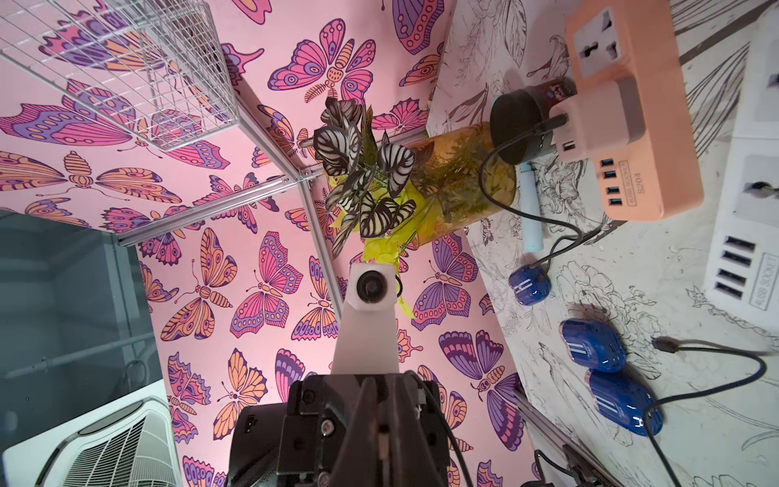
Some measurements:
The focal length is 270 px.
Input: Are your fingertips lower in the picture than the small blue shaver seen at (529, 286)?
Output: Yes.
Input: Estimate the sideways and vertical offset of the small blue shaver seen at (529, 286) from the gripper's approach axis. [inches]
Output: In the end effector's frame, pointing the fingers straight at the small blue shaver seen at (529, 286) calls for a shift of 8.7 inches to the right and 6.3 inches down.
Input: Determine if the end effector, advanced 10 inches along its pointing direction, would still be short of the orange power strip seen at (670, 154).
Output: no
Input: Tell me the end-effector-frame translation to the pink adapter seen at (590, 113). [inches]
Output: To get to the pink adapter seen at (590, 113): 5.4 inches to the right, 3.0 inches up and 5.3 inches forward.
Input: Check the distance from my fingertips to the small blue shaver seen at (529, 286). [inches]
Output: About 15.4 inches from the small blue shaver seen at (529, 286).
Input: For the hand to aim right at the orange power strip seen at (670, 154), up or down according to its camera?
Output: Looks like up.
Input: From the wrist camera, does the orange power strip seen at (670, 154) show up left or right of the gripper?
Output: I'm going with right.
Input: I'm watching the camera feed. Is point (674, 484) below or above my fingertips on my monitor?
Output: Point (674, 484) appears below the fingertips in the image.
